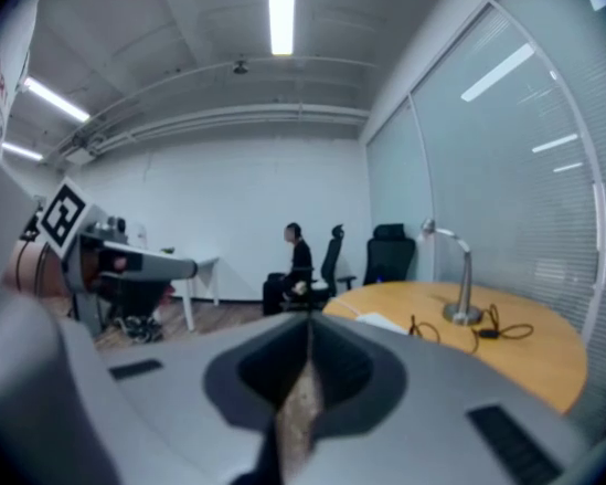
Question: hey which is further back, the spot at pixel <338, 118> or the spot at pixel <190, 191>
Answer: the spot at pixel <190, 191>

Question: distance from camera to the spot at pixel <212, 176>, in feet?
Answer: 7.6 ft

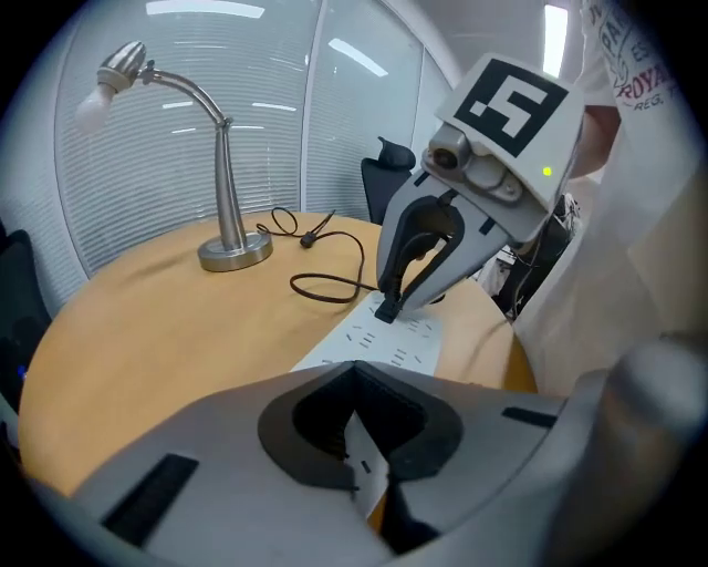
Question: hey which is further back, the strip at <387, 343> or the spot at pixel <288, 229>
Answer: the spot at pixel <288, 229>

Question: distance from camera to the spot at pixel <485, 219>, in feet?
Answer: 0.3 ft

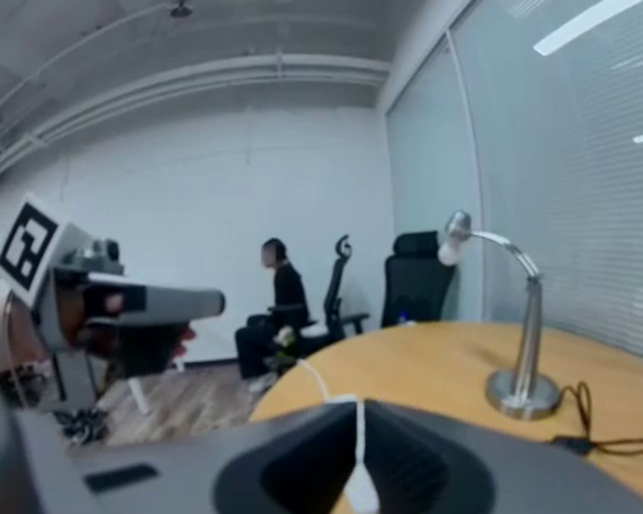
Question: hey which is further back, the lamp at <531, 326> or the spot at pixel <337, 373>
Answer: the spot at pixel <337, 373>

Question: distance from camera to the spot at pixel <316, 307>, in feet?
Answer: 7.3 ft

